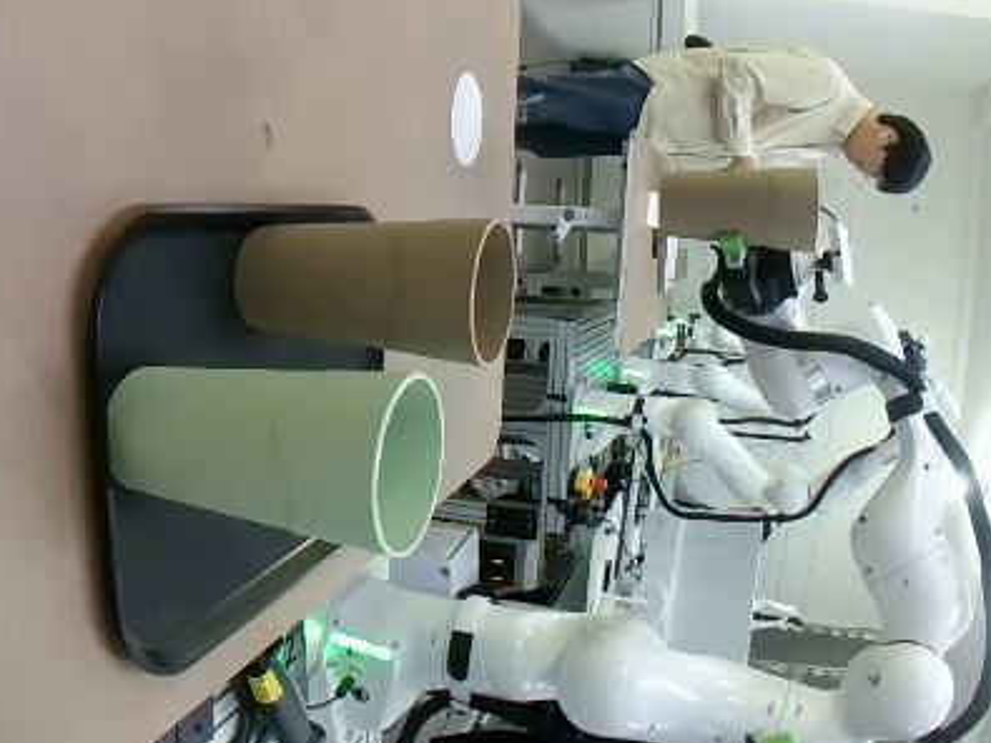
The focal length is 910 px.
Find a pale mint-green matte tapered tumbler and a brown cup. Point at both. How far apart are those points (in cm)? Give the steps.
Pale mint-green matte tapered tumbler: at (329, 455), depth ≈ 37.9 cm
Brown cup: at (412, 287), depth ≈ 47.9 cm
Offset across the image ≈ 9.1 cm
Depth offset = 47.9 - 37.9 = 10.0 cm
Distance = √(offset across the image² + depth offset²) = √(9.1² + 10.0²) = 13.5 cm
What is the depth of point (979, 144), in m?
4.406
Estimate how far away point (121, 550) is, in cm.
45.4
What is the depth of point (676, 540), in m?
2.619
